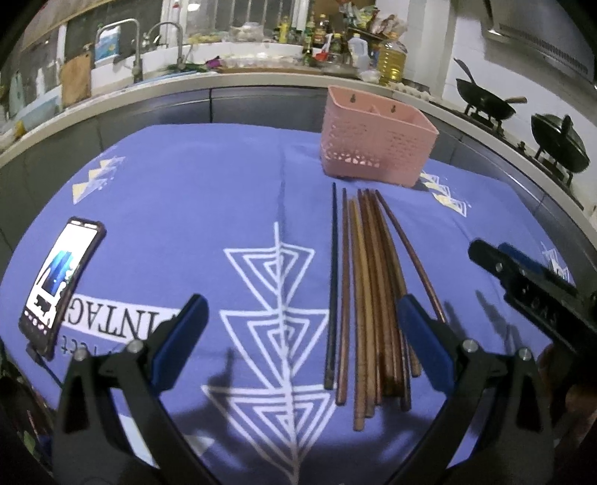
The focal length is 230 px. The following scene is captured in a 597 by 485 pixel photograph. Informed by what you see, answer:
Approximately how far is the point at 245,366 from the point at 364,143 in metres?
0.289

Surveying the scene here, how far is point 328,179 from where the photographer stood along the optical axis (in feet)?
1.029

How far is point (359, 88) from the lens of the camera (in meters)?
0.753

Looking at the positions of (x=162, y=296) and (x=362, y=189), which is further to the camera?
(x=362, y=189)

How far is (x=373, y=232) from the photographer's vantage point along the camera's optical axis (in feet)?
0.787

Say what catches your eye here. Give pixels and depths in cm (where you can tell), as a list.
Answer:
- lit phone [59, 279]
- bench [186, 209]: 23.3 cm

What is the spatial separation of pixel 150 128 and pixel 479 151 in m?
0.992

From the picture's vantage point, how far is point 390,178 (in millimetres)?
324

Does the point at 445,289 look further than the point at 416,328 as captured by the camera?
Yes

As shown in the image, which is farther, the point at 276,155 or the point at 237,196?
the point at 276,155

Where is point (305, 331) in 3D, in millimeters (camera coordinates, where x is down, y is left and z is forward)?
(71, -2, 162)

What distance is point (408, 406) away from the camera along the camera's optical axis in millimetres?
121

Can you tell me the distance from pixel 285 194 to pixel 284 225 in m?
0.054

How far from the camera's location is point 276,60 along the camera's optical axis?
0.653 meters

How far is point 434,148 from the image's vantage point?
74.0 cm

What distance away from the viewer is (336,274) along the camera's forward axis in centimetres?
20.2

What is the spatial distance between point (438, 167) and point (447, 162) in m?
0.342

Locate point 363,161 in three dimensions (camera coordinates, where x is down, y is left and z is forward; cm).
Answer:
(-10.6, -8.7, 30.5)
